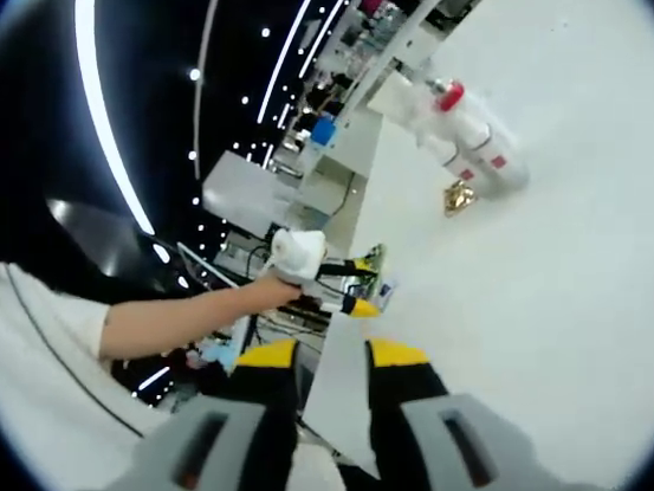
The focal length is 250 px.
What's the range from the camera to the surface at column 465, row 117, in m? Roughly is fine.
I'd estimate 0.19 metres.

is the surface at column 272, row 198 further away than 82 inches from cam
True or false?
True

